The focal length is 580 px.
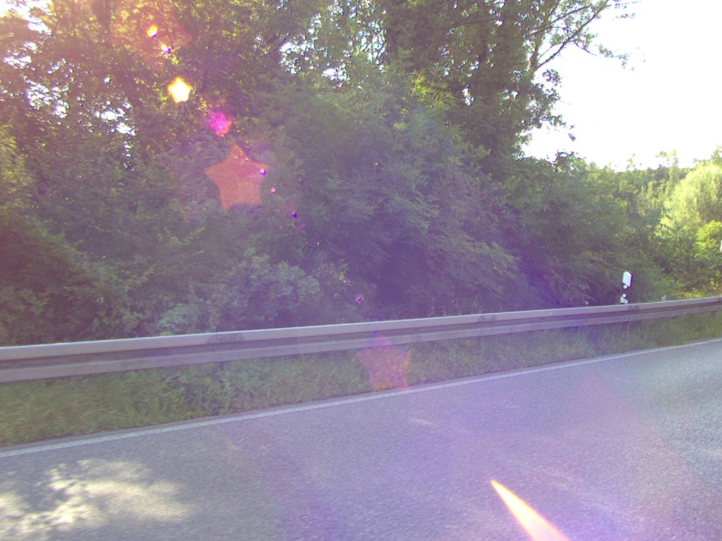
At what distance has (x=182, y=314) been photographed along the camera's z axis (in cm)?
762

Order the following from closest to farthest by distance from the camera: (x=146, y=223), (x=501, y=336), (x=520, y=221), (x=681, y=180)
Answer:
(x=146, y=223) → (x=501, y=336) → (x=520, y=221) → (x=681, y=180)

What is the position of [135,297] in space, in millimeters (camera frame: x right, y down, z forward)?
(-3254, 375, 8157)

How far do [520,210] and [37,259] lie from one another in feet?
28.9

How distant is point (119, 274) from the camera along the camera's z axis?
820 cm

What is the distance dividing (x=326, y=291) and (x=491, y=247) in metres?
3.12

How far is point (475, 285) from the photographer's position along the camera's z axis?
1169cm

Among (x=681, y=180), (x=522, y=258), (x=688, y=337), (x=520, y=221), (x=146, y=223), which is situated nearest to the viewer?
(x=146, y=223)

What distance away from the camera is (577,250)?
37.4 feet

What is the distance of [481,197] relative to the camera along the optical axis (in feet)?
38.8

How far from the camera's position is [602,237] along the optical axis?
1261 centimetres

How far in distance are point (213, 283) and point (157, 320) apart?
123 centimetres

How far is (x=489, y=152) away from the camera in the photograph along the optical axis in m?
14.3

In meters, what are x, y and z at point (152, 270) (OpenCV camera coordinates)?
(-2.97, -0.01, 8.07)

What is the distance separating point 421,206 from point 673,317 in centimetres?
615

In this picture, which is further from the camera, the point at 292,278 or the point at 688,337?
the point at 688,337

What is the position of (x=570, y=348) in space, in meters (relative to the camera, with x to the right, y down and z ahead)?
(3.26, 1.17, 9.30)

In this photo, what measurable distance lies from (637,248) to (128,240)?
429 inches

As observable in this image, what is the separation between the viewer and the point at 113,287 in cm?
775

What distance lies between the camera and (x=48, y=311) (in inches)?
304

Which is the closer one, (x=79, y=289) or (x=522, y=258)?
(x=79, y=289)

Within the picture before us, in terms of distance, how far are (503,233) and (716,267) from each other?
71.0 ft

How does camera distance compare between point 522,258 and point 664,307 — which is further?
point 522,258
